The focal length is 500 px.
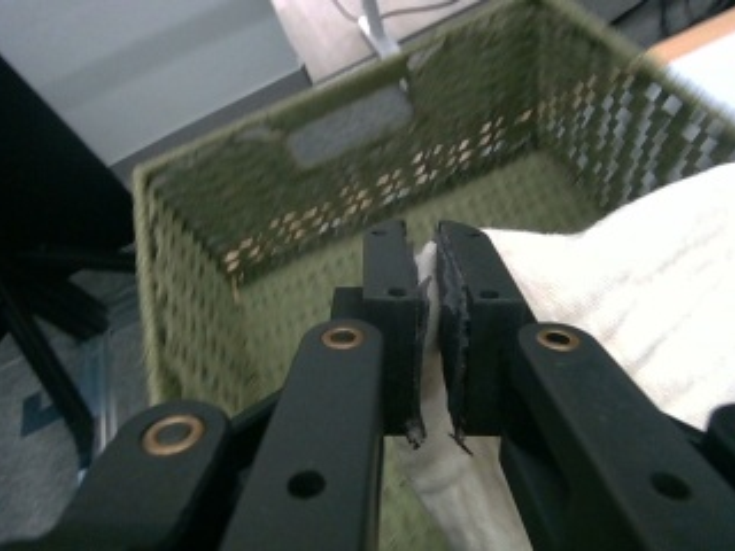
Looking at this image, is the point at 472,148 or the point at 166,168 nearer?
the point at 166,168

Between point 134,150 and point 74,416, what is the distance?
0.84 meters

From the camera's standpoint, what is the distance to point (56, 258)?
110.7cm

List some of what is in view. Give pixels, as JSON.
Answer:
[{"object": "cloth", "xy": [694, 288]}]

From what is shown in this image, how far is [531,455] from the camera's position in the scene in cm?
7.4

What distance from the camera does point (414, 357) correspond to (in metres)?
0.09

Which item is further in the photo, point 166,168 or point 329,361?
point 166,168

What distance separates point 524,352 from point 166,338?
0.627ft

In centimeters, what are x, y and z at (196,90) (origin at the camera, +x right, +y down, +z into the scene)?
(-51.0, -55.2, 149.8)

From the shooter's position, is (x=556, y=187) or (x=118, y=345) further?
(x=118, y=345)

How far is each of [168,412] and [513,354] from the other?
4.9cm

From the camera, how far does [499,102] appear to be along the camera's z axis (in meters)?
0.33

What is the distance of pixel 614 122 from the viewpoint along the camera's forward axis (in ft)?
0.85

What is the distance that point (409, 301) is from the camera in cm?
8.4

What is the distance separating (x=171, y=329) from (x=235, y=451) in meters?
0.18

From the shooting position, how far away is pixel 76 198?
1.12 meters

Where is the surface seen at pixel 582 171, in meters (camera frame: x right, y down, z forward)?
(0.138, -0.067, 0.313)

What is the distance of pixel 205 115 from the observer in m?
1.56
